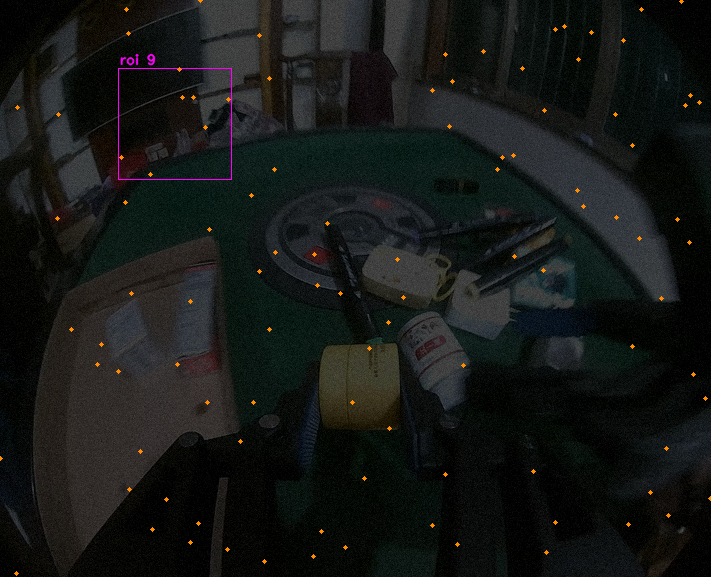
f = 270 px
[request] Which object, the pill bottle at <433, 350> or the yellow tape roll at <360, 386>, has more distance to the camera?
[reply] the pill bottle
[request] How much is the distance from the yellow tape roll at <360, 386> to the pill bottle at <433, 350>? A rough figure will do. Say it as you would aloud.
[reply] seven centimetres
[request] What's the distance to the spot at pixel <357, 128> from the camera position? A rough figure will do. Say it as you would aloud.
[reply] fifty-eight centimetres
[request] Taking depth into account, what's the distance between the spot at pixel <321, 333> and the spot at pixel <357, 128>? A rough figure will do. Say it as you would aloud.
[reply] fifty-nine centimetres
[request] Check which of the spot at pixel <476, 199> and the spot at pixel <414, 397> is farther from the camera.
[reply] the spot at pixel <476, 199>
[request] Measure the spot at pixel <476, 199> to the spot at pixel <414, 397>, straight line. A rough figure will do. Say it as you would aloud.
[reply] thirty-seven centimetres
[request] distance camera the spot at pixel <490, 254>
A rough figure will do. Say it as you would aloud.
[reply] twenty-three centimetres
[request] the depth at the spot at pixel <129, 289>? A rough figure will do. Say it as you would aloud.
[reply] twenty-one centimetres
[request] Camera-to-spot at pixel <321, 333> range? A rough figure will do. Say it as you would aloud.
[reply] twenty-one centimetres
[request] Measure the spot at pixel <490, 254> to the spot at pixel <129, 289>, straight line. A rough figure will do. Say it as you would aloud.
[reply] thirty-six centimetres
